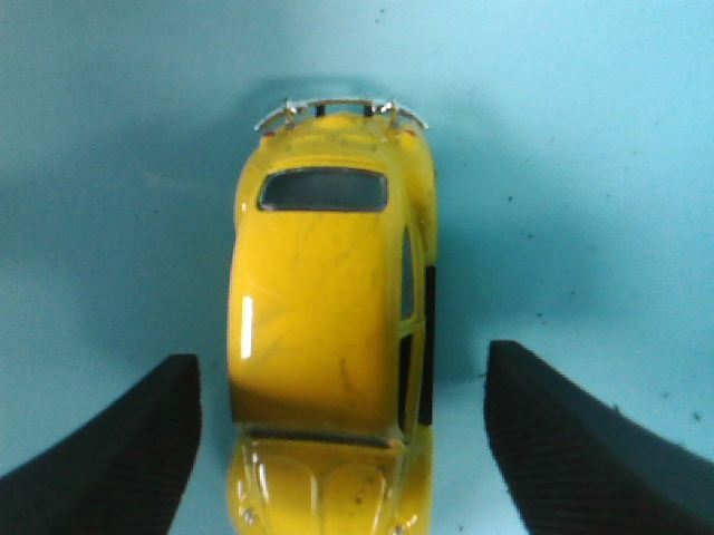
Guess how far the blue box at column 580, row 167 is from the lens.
14.5 cm.

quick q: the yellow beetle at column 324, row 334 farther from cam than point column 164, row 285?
No.

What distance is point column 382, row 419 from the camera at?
10.6 cm.

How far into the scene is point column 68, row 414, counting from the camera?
16.5 cm.

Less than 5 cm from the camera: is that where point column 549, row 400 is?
No.

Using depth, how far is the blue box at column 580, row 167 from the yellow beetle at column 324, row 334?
8.5 cm.

